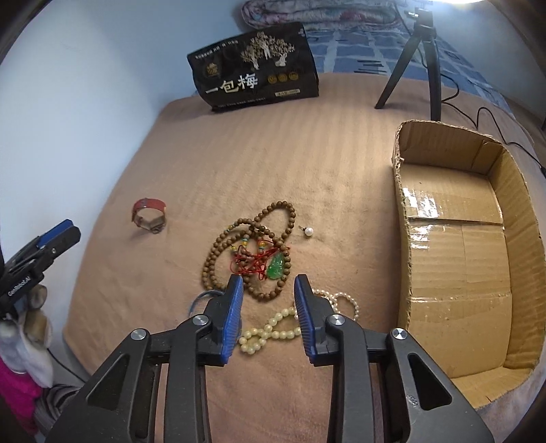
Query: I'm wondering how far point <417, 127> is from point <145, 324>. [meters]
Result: I get 0.418 m.
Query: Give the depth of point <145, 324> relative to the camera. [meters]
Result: Approximately 0.234 m.
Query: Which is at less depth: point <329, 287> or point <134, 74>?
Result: It looks like point <329, 287> is nearer.
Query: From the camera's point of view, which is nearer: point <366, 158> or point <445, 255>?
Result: The nearer one is point <445, 255>.
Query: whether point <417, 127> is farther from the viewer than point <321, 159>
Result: No
